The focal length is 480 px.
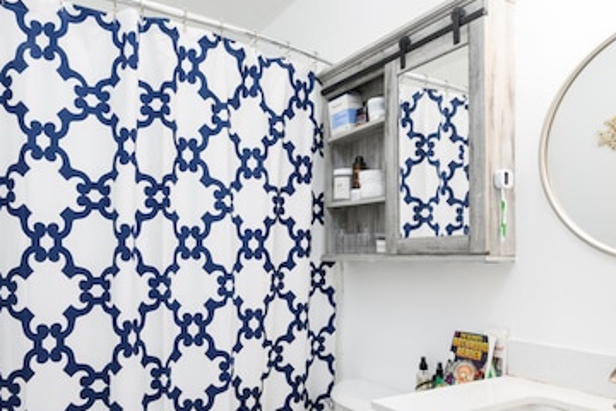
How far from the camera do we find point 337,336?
84.7 inches

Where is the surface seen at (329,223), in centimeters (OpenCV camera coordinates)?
(9, 9, 207)

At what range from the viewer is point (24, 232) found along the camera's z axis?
1.41 metres

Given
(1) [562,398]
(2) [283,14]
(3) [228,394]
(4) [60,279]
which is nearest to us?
(1) [562,398]

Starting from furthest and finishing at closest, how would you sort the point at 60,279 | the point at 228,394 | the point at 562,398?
the point at 228,394 → the point at 60,279 → the point at 562,398

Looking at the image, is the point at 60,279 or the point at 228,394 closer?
the point at 60,279

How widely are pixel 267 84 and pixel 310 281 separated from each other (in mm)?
835

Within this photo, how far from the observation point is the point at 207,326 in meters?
1.68

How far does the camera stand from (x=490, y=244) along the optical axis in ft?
4.60

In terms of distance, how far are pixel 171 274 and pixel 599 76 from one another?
4.59 feet

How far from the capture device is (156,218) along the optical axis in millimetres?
1634

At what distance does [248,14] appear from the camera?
276cm

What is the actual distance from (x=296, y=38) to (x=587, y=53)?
1.55 metres

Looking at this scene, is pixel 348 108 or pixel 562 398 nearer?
pixel 562 398

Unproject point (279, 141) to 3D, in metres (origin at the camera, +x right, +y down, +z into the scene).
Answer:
(-0.12, -0.25, 1.98)

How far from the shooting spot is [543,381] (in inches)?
52.7

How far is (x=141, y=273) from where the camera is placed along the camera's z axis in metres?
1.58

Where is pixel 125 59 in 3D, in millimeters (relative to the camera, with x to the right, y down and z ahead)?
(-604, -473, 1608)

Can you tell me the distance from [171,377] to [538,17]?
1.61 metres

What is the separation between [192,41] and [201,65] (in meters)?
0.09

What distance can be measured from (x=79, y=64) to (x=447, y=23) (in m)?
1.16

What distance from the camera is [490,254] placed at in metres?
1.40
